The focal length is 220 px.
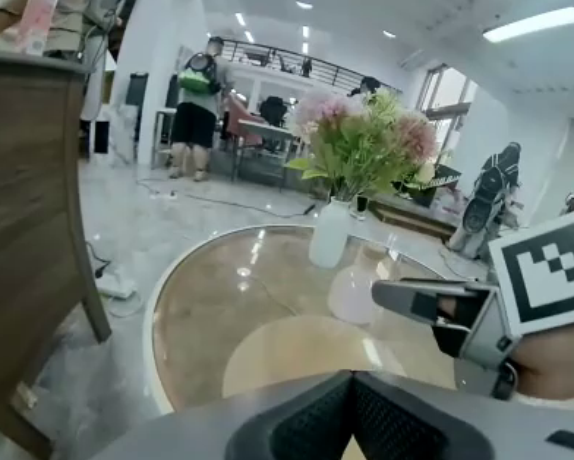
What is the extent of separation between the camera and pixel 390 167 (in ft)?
0.978

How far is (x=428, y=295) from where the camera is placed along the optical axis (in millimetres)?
145

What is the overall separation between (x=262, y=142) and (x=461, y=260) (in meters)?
3.360

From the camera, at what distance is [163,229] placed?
4.624 ft

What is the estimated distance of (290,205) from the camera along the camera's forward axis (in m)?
2.428

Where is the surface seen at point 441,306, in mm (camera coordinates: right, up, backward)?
(116, -58, -134)

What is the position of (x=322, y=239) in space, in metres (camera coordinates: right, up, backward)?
(0.064, -0.017, -0.399)

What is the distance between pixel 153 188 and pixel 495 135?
506.1cm

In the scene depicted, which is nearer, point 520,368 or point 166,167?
point 520,368

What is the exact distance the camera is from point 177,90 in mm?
2919

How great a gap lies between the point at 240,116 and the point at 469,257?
3.763 metres

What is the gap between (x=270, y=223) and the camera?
6.004ft

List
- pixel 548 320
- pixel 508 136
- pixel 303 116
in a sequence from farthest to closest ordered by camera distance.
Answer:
pixel 508 136 > pixel 303 116 > pixel 548 320

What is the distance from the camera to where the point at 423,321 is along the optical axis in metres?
0.145

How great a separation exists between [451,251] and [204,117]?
3.305 m

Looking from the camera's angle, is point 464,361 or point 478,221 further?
point 478,221

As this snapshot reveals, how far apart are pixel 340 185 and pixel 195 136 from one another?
253.6 cm

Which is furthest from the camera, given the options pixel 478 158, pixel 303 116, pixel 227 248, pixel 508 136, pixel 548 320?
pixel 478 158

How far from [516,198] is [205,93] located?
432.7 cm

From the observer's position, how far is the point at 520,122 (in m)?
2.198

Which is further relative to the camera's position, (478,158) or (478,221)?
(478,158)

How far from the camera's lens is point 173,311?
0.945ft

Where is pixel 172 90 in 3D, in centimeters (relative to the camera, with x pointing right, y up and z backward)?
(-170.6, 197.9, -296.4)
